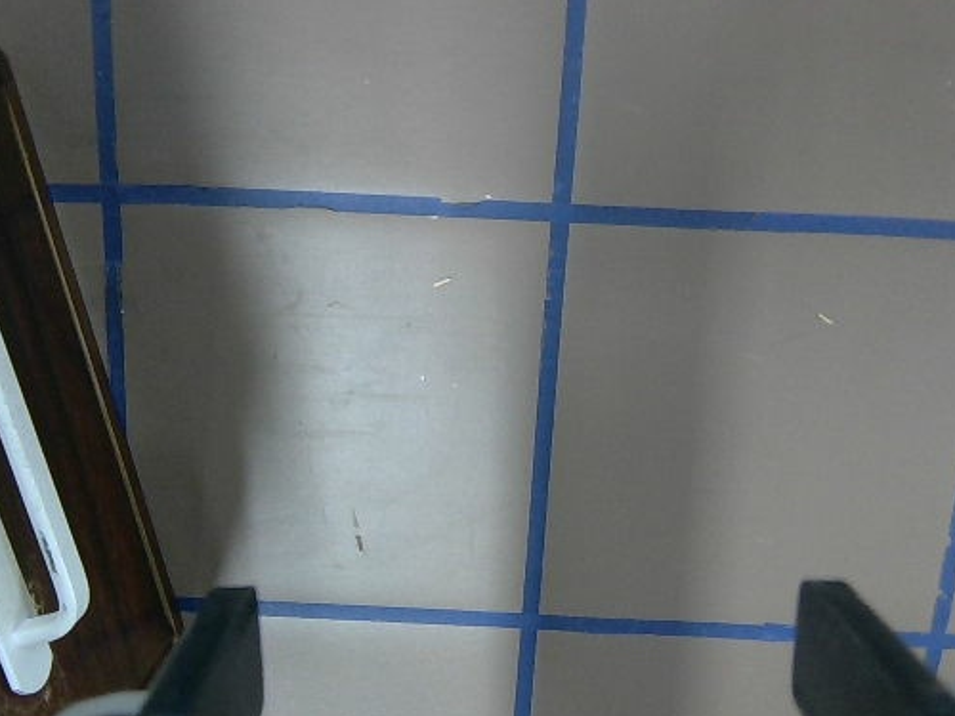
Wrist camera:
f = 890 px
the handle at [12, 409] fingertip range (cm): 24.7
